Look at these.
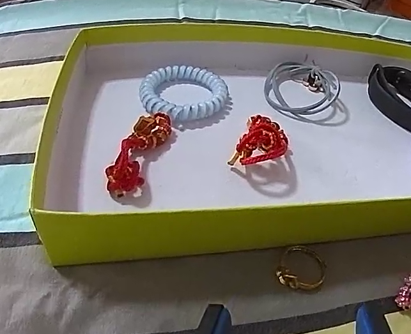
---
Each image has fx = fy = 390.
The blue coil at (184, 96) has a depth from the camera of twenty-four centimetres.
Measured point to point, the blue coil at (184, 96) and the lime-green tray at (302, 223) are twelve centimetres apart.
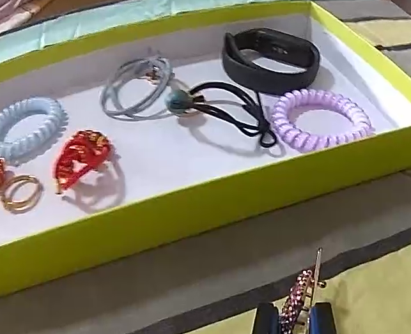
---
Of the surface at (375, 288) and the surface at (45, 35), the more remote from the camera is the surface at (45, 35).
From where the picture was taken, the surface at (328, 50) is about twenty-six centimetres away.
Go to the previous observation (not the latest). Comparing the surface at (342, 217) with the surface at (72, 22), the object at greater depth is the surface at (72, 22).
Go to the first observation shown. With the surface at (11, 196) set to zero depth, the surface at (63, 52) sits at ten centimetres.
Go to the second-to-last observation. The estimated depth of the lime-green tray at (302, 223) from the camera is sixteen centimetres.
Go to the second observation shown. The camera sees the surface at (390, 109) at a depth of twenty-one centimetres.
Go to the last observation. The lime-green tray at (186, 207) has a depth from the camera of fifteen centimetres.
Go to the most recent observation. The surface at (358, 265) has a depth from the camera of fifteen centimetres.
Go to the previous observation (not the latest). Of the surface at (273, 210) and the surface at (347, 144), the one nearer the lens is the surface at (273, 210).
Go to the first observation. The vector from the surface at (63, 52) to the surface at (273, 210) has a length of twenty-one centimetres.
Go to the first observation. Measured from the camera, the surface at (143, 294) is fifteen centimetres away.
